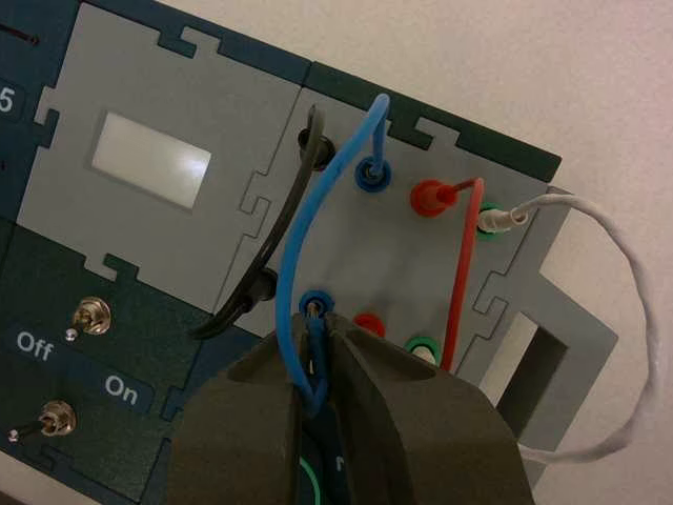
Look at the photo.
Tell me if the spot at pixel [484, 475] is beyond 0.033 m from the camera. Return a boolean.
True

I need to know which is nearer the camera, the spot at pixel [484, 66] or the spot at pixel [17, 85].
Checking the spot at pixel [484, 66] against the spot at pixel [17, 85], the one with less depth is the spot at pixel [17, 85].

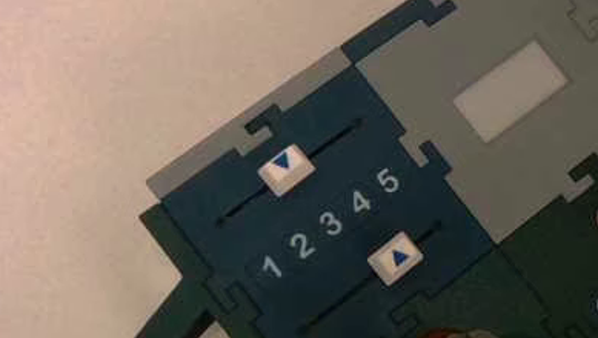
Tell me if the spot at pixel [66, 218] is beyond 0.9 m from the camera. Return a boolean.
False

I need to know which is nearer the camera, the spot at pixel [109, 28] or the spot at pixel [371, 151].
Checking the spot at pixel [109, 28] against the spot at pixel [371, 151], the one with less depth is the spot at pixel [371, 151].

